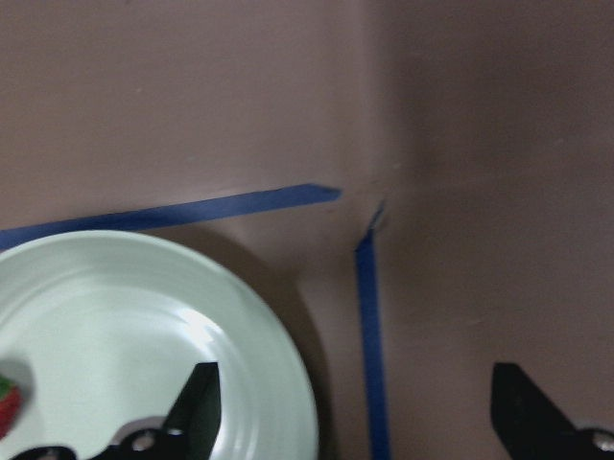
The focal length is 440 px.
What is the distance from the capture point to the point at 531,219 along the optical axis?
0.689 ft

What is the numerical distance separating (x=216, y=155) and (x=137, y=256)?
0.059 meters

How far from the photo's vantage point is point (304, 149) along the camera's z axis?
0.210m

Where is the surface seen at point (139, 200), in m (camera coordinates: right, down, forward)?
(-0.082, -0.015, 0.215)

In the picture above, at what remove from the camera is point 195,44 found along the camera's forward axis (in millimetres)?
207

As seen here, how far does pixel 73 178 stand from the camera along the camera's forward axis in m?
0.215

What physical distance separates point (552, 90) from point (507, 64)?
0.024 meters

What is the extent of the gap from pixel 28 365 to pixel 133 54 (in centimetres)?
16.0

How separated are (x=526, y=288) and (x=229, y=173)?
15.2 cm

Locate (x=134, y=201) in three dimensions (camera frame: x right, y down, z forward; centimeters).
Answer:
(-8.4, -1.4, 21.5)

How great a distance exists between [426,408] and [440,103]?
0.147 metres

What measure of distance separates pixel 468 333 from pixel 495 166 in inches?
3.18

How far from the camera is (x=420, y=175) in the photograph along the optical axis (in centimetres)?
20.9

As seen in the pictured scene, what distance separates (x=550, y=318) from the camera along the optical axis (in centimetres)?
21.4

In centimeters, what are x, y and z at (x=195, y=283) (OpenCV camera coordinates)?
(-5.4, 2.4, 20.9)

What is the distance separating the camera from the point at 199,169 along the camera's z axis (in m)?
0.212

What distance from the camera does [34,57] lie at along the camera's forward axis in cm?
21.0

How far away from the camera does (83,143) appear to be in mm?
213
